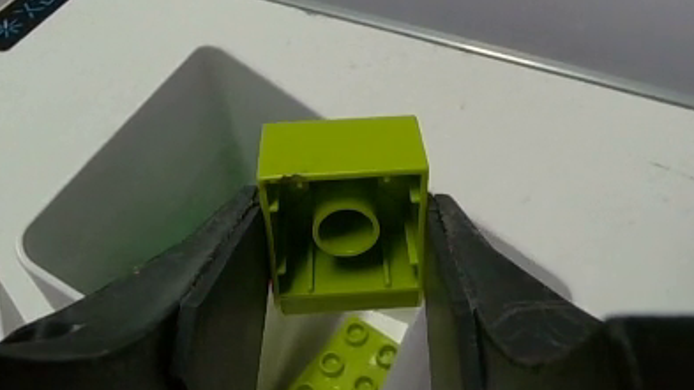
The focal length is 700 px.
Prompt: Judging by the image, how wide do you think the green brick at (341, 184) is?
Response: roughly 3.1 centimeters

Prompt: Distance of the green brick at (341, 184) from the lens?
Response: 13.5 centimeters from the camera.

